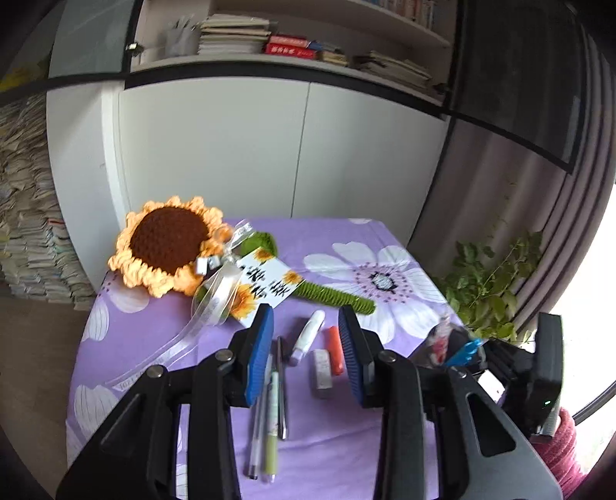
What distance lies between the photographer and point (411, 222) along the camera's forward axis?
2.999 feet

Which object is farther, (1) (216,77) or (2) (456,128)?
(2) (456,128)

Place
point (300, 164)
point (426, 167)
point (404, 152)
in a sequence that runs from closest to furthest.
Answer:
1. point (300, 164)
2. point (404, 152)
3. point (426, 167)

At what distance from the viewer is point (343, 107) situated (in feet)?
1.854

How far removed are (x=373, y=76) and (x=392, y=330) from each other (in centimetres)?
66.8

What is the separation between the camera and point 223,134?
0.526 m

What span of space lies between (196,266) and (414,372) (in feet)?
0.938

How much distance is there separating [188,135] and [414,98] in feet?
2.279

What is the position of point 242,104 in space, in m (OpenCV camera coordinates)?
(-0.166, -0.368, 0.491)

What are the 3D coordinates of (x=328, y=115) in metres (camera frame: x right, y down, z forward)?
(0.053, -0.374, 0.571)

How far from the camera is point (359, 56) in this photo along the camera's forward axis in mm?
623

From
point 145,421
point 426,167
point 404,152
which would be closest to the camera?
point 145,421

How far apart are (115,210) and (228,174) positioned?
0.349 meters

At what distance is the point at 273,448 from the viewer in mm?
159

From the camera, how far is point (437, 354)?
7.03 inches

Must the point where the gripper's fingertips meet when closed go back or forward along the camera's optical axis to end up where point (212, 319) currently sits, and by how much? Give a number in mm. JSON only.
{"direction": "forward", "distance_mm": 121}

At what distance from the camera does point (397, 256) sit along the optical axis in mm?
452

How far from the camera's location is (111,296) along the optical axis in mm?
258

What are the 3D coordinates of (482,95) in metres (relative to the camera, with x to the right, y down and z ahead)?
(0.560, -0.504, 0.481)

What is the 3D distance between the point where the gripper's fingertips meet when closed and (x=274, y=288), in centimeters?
17.9

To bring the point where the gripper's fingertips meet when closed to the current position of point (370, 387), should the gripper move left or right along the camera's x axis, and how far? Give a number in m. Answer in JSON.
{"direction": "right", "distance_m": 0.021}

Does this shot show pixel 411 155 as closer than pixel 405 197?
Yes

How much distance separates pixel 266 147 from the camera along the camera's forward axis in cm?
58.5

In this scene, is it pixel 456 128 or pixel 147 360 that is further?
pixel 456 128

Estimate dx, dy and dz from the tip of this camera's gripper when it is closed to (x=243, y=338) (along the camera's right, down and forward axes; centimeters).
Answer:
(-2.6, 0.0, -4.3)

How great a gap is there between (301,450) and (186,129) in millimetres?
668

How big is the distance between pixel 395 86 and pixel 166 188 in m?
0.747
